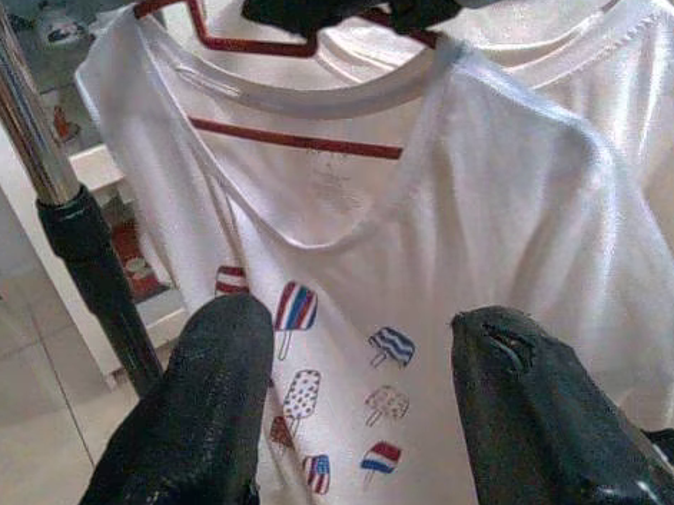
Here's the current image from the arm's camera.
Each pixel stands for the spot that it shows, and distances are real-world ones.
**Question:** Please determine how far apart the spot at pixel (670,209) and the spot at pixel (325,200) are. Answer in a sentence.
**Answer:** The Euclidean distance from the spot at pixel (670,209) to the spot at pixel (325,200) measures 23.0 cm.

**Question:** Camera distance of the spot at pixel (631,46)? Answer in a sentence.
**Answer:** Along the camera's viewing axis, the spot at pixel (631,46) is 34.4 cm out.

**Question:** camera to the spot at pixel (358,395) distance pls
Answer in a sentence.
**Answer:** The camera is separated from the spot at pixel (358,395) by 50.5 cm.

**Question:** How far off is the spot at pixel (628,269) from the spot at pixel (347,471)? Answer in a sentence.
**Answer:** Measured in 3D, the distance from the spot at pixel (347,471) to the spot at pixel (628,269) is 34.1 cm.

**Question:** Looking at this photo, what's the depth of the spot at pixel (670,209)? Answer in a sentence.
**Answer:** In this image, the depth of the spot at pixel (670,209) is roughly 40.0 cm.

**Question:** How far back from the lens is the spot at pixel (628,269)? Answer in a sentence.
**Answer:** The camera sees the spot at pixel (628,269) at a depth of 32.4 cm.

